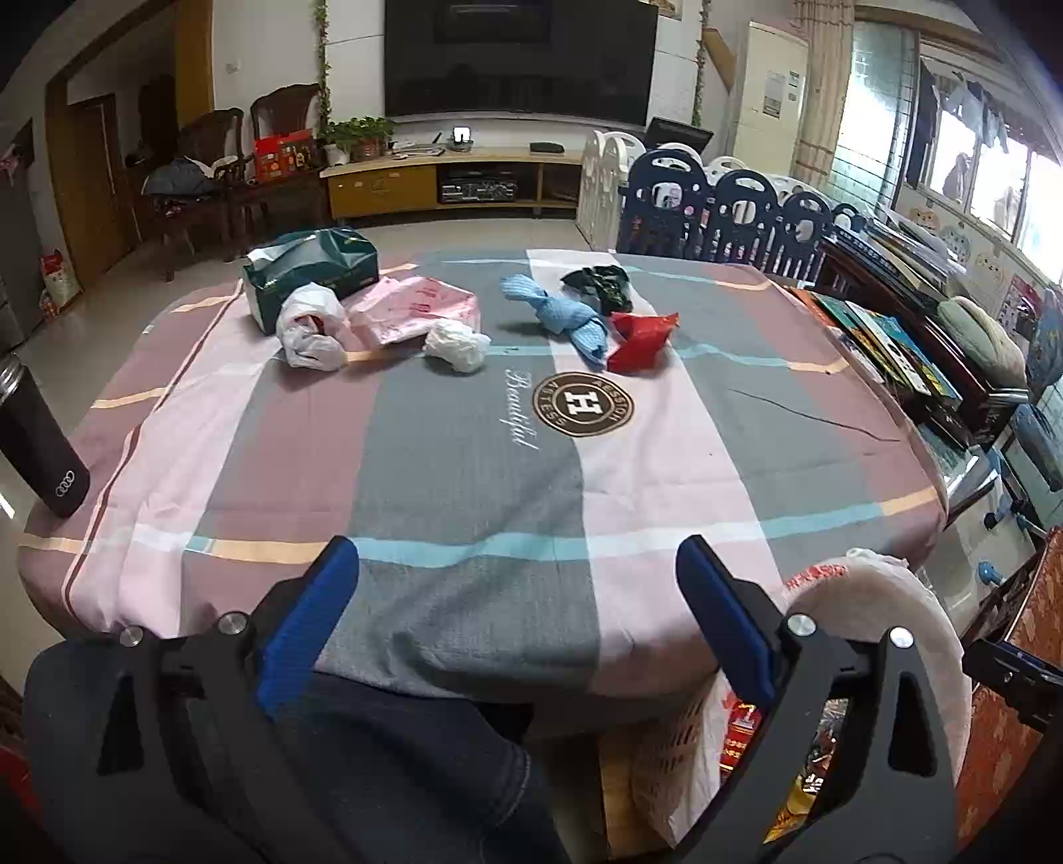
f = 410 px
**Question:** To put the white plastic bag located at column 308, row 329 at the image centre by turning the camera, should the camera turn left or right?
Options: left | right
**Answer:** left

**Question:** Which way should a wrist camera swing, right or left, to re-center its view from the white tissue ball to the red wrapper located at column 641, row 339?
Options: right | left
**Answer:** right

